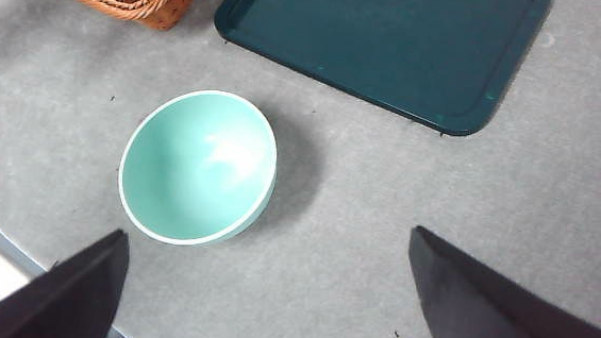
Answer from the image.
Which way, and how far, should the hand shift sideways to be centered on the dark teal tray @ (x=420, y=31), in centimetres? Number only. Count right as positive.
13.1
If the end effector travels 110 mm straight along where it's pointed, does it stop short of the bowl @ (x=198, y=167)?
Yep
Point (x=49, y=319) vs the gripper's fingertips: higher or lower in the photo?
Lower
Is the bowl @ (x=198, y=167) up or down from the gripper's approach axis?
down
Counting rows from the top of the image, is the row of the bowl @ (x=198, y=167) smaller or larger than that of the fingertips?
Smaller
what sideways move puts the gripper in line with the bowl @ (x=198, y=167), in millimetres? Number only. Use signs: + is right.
-61
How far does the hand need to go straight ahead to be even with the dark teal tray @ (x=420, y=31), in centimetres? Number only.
31.4
